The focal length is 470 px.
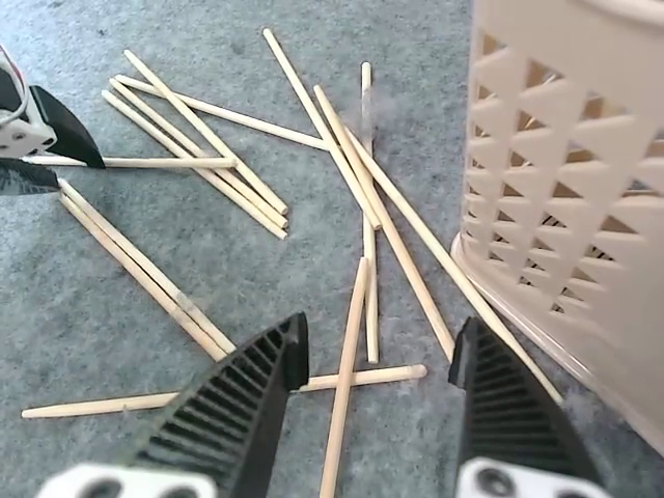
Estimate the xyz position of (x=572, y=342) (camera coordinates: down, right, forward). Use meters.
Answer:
(0.036, 0.089, 0.183)

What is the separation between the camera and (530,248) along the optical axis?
164mm

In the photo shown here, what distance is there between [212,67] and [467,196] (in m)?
0.246

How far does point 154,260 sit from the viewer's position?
10.13 inches

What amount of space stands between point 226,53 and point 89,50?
11.9cm

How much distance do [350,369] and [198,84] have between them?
0.786ft

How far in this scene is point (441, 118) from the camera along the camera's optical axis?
0.277m

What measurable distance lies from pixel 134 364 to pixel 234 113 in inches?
6.73

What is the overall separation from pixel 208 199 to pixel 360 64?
0.139 m

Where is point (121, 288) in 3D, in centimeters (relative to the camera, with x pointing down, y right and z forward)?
(2.1, -11.8, 25.1)

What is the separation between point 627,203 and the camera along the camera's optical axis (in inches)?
4.60

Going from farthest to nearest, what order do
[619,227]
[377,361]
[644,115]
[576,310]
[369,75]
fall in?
[369,75]
[377,361]
[576,310]
[619,227]
[644,115]

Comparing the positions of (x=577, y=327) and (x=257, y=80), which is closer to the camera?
(x=577, y=327)

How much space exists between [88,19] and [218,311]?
321 millimetres

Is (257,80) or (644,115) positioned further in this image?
(257,80)

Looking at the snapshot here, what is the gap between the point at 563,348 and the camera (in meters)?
0.192

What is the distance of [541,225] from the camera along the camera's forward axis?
0.496 ft

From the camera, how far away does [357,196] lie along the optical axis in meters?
0.257

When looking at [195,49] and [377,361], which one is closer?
[377,361]

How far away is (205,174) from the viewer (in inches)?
11.21

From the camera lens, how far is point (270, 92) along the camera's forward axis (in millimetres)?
318

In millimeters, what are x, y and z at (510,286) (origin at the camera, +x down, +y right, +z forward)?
(15, 69, 193)

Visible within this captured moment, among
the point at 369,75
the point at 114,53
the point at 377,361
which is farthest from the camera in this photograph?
the point at 114,53
